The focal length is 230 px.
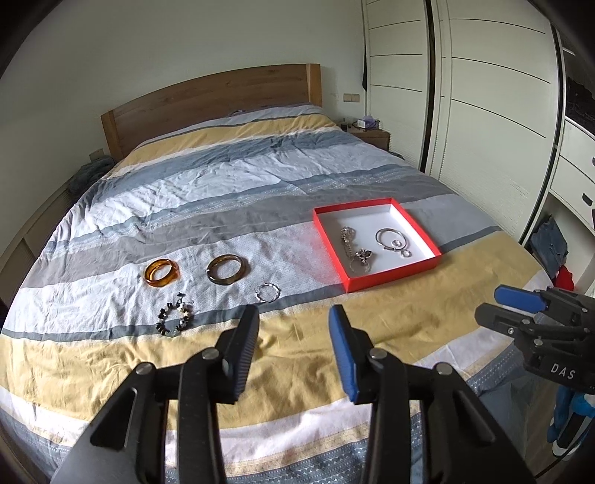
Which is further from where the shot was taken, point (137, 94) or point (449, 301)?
point (137, 94)

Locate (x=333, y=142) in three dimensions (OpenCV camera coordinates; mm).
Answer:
(198, -548, 1060)

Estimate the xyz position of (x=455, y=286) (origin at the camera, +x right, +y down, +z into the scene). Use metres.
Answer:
(0.301, 0.067, 0.345)

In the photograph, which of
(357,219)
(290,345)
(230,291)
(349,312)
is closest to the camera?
(290,345)

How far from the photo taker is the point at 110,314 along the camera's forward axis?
13.21 inches

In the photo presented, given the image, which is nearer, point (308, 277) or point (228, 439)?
point (228, 439)

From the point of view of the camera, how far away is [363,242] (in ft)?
1.50

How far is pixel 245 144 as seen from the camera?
3.633 feet

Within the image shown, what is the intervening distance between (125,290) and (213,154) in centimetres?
85.9

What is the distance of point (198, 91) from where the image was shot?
4.327ft

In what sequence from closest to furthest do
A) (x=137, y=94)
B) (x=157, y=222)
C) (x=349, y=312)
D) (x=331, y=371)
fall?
(x=331, y=371)
(x=349, y=312)
(x=157, y=222)
(x=137, y=94)

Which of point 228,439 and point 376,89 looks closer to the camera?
point 228,439

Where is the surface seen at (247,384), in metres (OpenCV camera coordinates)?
(-0.061, 0.173, 0.256)

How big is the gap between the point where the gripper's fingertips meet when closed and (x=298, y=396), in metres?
0.19

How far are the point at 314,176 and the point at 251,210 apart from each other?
0.27 meters

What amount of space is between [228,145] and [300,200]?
79.3 cm

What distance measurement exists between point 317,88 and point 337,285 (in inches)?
71.71

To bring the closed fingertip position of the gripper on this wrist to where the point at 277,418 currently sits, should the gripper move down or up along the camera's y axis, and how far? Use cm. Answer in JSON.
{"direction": "down", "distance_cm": 17.1}

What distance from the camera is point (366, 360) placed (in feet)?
0.25

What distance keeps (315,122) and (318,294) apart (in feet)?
4.41

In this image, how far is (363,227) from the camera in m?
0.49

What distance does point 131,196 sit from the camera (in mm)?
763

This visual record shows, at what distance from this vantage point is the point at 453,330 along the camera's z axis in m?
0.29

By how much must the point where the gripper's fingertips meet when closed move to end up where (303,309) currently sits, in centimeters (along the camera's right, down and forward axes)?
(1.5, 5.8, 22.3)

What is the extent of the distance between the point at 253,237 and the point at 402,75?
1737 mm

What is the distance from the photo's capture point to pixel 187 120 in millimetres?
1427

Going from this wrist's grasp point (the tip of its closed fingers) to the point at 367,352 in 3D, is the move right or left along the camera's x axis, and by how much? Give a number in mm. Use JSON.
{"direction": "right", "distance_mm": 29}
